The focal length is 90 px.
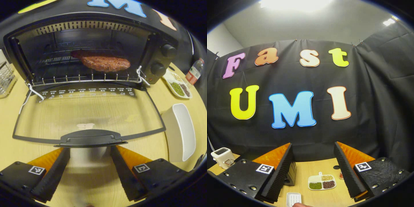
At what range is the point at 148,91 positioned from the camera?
25.3 centimetres

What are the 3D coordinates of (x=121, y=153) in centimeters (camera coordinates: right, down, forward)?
(2.9, 7.9, 11.0)

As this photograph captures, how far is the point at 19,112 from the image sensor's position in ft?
0.521

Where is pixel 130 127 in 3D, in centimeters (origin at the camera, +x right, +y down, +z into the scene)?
(5.8, 5.6, 18.3)

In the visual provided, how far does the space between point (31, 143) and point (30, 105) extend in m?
0.109

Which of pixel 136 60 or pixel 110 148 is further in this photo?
pixel 136 60

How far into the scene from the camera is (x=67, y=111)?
186 mm

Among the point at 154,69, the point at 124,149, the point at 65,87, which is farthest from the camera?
the point at 65,87

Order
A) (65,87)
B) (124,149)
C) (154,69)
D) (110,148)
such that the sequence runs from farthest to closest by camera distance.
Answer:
(65,87) → (154,69) → (110,148) → (124,149)

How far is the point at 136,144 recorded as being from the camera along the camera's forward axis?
0.546 ft

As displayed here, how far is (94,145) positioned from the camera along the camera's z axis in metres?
0.120

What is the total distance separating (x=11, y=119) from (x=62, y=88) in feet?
0.577

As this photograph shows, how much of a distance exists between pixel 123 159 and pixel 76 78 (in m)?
0.198

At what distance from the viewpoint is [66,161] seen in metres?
0.106

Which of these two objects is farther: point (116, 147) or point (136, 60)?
point (136, 60)

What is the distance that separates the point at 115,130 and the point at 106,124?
23 millimetres

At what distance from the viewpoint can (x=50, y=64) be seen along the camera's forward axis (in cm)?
21.8

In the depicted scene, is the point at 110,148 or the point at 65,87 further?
the point at 65,87

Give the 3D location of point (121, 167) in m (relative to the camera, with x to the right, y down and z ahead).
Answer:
(0.026, 0.084, 0.082)

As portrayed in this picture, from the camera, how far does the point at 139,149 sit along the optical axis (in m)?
0.160

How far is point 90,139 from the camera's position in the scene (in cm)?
12.4

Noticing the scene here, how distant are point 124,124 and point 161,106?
0.141m

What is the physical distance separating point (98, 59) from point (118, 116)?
0.461 feet
